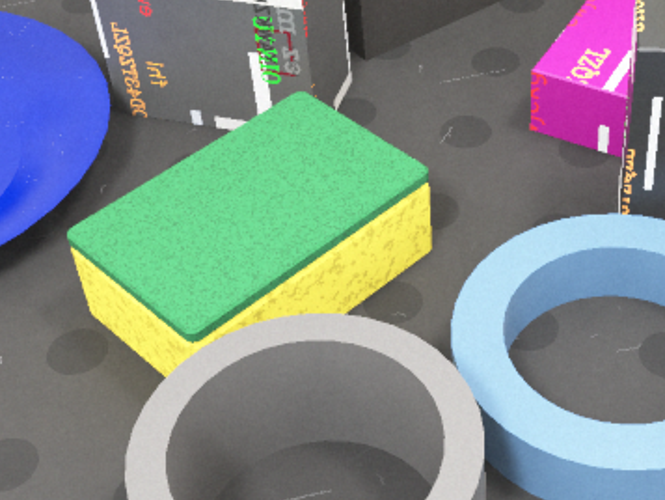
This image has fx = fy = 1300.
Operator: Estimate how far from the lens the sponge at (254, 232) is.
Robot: about 43.3 cm
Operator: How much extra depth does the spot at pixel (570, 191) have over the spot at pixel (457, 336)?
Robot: about 8.0 cm
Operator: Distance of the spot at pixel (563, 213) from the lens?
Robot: about 48.4 cm
